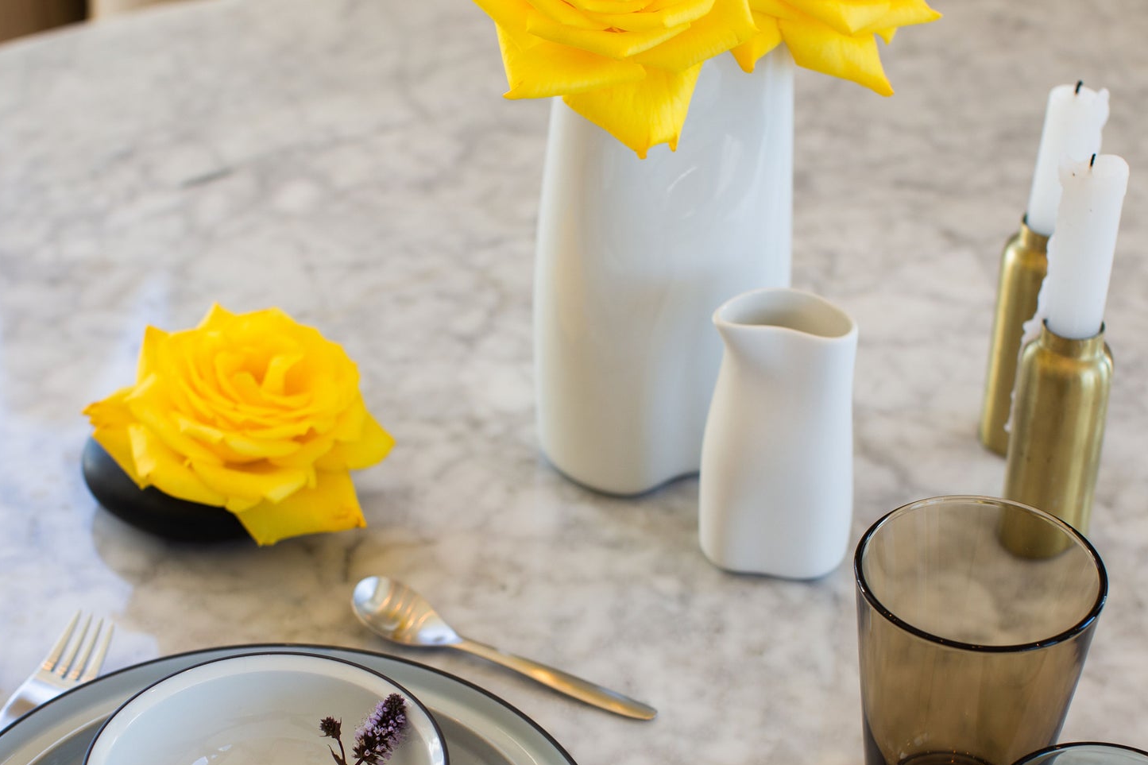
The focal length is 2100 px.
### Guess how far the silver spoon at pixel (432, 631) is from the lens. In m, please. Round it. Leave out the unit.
0.84

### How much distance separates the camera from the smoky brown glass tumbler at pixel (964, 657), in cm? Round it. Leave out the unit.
70

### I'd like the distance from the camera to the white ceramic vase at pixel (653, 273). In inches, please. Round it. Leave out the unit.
34

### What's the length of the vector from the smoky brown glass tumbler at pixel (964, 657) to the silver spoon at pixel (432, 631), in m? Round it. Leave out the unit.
0.23

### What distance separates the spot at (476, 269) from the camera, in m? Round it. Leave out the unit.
1.12

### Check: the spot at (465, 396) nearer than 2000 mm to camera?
yes

